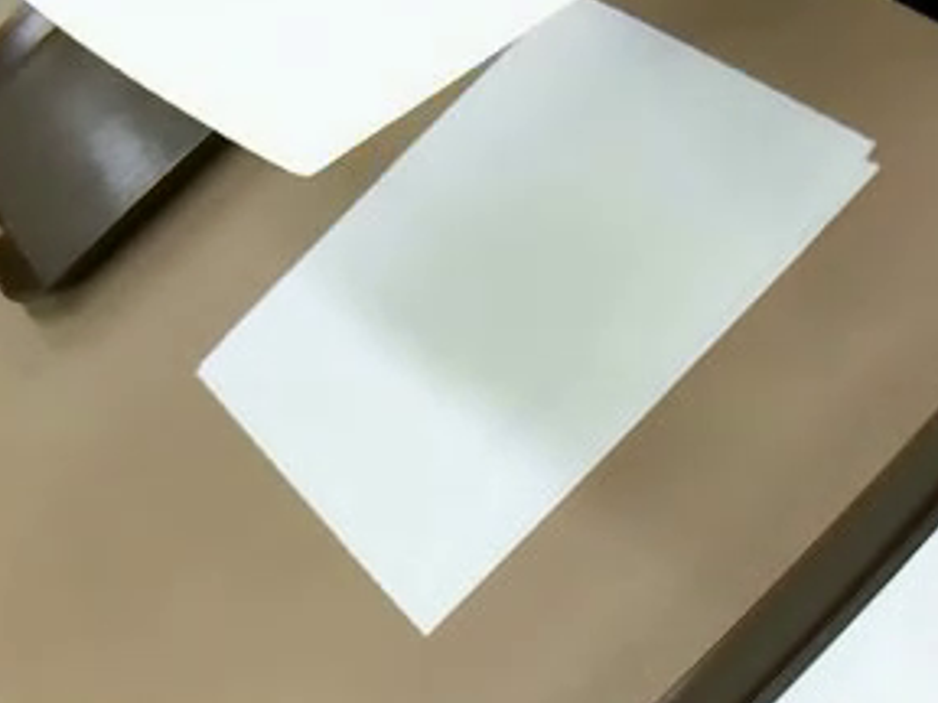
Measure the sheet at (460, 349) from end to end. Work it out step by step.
Actual size: about 29.9 cm
Edges: (310, 503), (731, 72)
Apparent size = sqrt((731 - 310)^2 + (503 - 72)^2) = 602 px
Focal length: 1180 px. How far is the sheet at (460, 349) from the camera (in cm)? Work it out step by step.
Depth = focal length * actual size / apparent size = 1180 * 29.9 / 602 = 58.6 cm
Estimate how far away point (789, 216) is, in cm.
52.4
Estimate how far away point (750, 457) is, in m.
0.480
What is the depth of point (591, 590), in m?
0.480
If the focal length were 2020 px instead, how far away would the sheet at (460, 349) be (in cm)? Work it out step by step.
Depth = focal length * actual size / apparent size = 2020 * 29.9 / 602 = 100.3 cm
